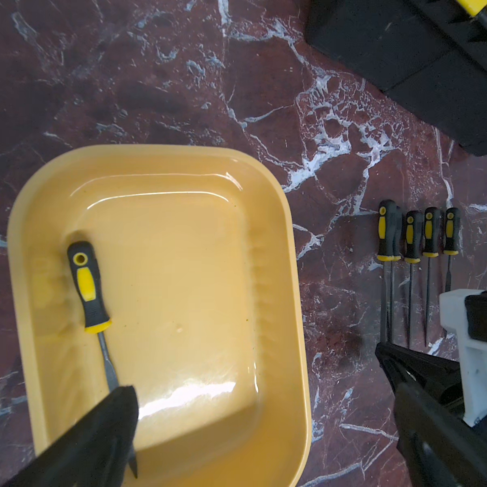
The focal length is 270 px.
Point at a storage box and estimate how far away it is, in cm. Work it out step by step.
Pixel: (150, 153)
Opposite edges: (16, 319), (301, 314)
Span in pixels = sqrt((301 - 16)^2 + (319 - 314)^2) = 285 px
Real span ≈ 16.7 cm
Distance = focal length * real span / span in pixels = 270 * 16.7 / 285 = 15.8 cm
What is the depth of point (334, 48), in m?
0.287
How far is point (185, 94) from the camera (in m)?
0.236
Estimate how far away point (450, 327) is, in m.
0.218
